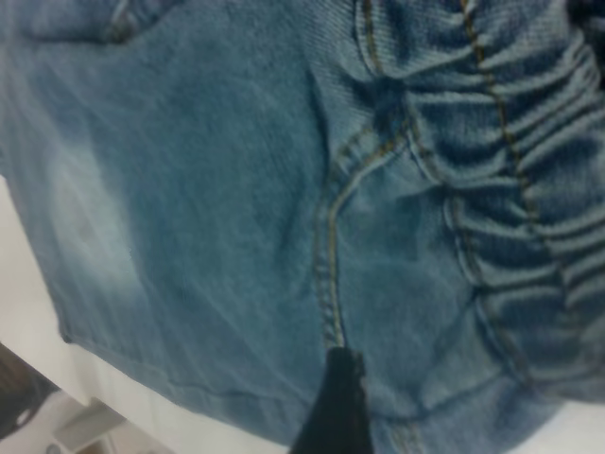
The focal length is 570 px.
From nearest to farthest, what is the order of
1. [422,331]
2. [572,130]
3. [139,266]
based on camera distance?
[572,130], [422,331], [139,266]

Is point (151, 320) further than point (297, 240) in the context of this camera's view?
Yes

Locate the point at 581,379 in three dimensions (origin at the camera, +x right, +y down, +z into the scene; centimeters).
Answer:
(6.3, 3.3, 12.9)

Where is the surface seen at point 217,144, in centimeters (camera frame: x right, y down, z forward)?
(-3.0, -3.3, 21.6)

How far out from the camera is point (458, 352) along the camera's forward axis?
15.6 cm

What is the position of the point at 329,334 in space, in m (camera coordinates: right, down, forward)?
(0.012, 0.037, 0.207)

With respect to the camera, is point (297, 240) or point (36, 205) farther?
point (36, 205)

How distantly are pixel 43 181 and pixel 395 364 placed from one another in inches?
11.79

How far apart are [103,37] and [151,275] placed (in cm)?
12.2

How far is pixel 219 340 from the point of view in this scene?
0.897 ft

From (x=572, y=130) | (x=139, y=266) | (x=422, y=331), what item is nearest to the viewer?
(x=572, y=130)

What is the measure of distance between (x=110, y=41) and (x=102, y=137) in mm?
61

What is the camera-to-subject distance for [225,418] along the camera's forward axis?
0.302 metres

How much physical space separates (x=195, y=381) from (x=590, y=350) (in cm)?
22.8

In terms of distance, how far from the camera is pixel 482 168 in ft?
0.421

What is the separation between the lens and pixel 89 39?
263 millimetres

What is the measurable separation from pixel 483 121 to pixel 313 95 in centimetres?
5.7

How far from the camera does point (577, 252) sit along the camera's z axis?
11.7cm

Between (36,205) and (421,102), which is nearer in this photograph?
(421,102)

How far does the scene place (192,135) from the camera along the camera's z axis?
22.7 centimetres

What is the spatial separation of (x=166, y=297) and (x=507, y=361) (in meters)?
0.199

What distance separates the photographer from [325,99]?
0.527ft

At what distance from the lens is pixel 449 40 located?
12.0 cm
